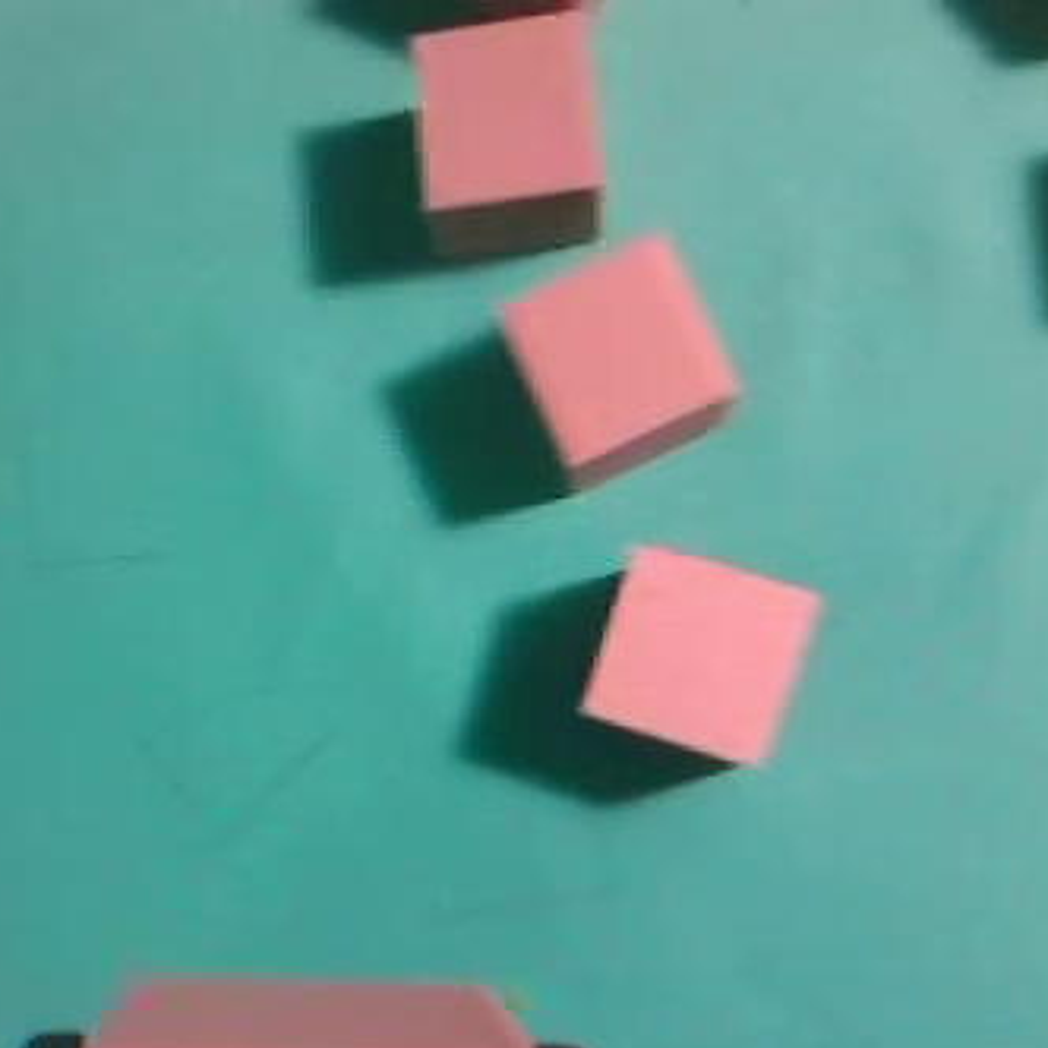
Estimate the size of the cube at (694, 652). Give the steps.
True size ≈ 3.1 cm
Opposite edges: (610, 624), (793, 685)
Apparent size = √((793 − 610)² + (685 − 624)²) = 193 px
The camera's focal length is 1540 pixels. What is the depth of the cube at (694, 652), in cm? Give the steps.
Distance from the camera = focal length × true size / apparent size = 1540 × 3.1 / 193 = 24.7 cm
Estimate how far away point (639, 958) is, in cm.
28.5
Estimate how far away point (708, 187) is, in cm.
28.4
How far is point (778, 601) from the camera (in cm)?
25.1
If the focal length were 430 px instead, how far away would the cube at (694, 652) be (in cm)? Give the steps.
Distance from the camera = focal length × true size / apparent size = 430 × 3.1 / 193 = 6.9 cm
